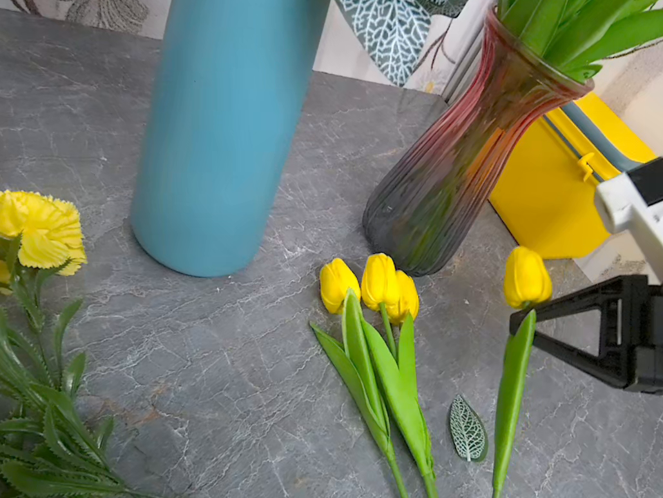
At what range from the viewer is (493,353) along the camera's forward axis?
42.1 cm

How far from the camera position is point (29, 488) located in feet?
0.58

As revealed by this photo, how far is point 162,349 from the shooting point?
282 mm

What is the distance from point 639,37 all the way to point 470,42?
57.2 centimetres

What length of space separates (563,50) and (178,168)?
0.855 feet

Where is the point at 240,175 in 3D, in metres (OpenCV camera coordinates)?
(-0.056, -0.042, 0.274)

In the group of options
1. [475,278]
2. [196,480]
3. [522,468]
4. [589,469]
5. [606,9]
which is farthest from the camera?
[475,278]

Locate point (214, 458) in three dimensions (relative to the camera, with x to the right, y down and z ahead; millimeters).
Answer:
(-69, 118, 252)

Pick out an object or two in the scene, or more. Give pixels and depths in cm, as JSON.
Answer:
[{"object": "bloom", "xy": [529, 278], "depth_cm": 30.7}, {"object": "loose veined leaf", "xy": [468, 429], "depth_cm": 34.3}]

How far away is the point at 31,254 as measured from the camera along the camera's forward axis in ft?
0.79

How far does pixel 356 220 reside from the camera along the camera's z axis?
0.46 metres

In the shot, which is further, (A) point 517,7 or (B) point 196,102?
(A) point 517,7

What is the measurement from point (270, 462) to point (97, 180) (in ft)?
0.79

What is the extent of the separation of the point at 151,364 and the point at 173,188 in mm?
105

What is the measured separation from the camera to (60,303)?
274 millimetres

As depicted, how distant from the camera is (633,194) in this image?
0.928ft

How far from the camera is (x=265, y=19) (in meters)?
0.22

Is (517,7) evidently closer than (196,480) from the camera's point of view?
No
